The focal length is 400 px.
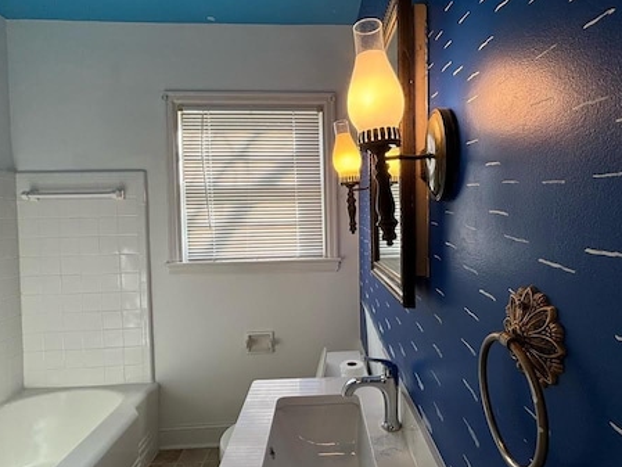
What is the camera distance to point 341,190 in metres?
2.37

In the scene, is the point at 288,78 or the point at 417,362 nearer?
the point at 417,362

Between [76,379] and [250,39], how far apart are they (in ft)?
7.23

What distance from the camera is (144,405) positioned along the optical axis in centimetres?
231

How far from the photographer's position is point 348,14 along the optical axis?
224 cm

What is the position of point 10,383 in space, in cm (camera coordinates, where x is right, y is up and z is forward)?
(-163, -82, 237)

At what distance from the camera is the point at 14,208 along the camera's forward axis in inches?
94.6

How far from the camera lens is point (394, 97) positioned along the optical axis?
2.62ft

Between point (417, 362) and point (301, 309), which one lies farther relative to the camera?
point (301, 309)

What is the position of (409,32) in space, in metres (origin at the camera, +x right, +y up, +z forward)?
(0.23, 0.47, 0.91)

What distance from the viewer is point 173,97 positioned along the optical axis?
7.81 feet

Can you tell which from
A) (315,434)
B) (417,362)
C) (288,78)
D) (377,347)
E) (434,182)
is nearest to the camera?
(434,182)

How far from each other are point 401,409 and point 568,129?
1000mm

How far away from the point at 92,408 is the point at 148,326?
51cm

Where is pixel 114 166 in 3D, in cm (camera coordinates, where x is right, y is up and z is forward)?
(-111, 38, 241)

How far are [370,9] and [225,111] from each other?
1.03m

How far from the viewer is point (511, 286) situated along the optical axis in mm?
515

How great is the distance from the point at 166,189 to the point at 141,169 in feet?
0.58

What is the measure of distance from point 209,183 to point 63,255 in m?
0.92

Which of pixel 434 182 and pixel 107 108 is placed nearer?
pixel 434 182

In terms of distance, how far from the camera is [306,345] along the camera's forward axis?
2447 millimetres

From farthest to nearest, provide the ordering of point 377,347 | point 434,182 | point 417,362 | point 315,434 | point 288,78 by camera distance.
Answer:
point 288,78 → point 377,347 → point 315,434 → point 417,362 → point 434,182

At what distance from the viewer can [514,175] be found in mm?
499
